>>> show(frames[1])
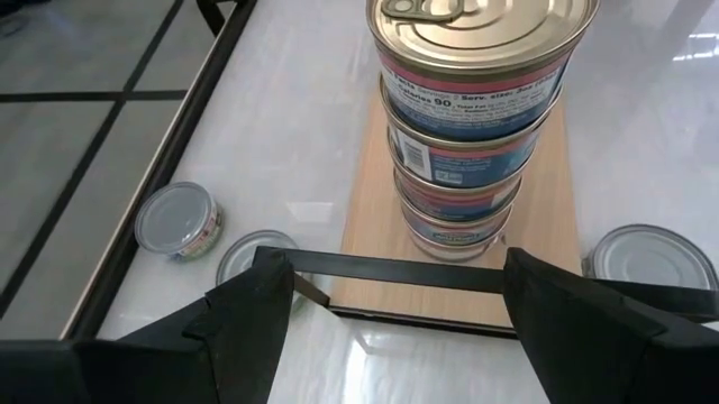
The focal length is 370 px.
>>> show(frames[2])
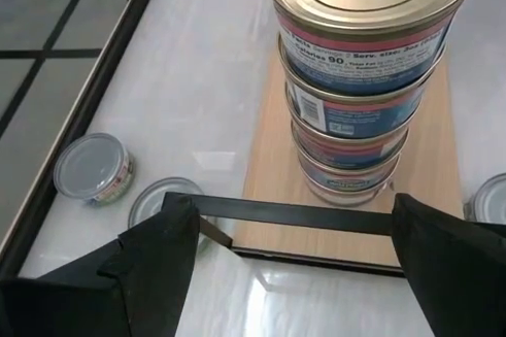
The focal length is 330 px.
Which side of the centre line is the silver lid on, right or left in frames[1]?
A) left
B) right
A
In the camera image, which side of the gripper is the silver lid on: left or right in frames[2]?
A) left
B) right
A
